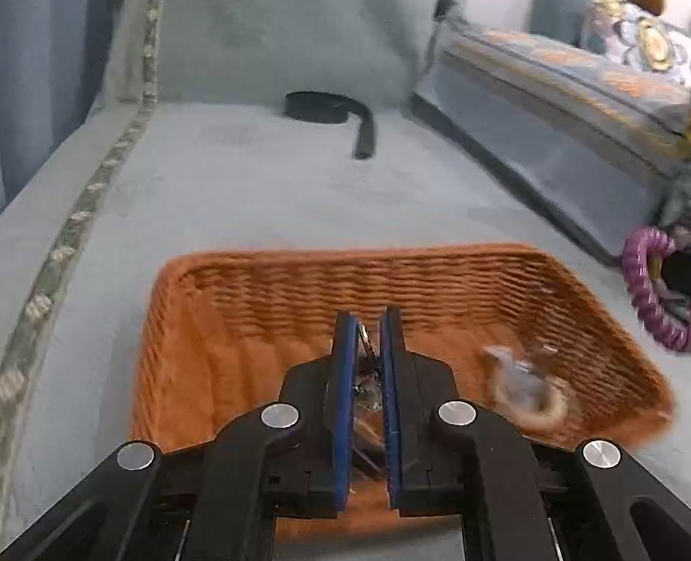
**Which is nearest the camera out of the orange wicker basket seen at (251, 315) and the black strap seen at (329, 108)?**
The orange wicker basket

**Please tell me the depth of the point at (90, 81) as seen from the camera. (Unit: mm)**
877 millimeters

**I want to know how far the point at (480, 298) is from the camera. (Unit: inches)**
13.9 inches

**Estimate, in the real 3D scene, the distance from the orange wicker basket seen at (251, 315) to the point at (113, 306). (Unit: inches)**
4.9 inches

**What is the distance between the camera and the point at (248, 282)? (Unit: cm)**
30.8 centimeters

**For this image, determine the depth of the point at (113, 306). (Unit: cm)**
34.0 centimeters

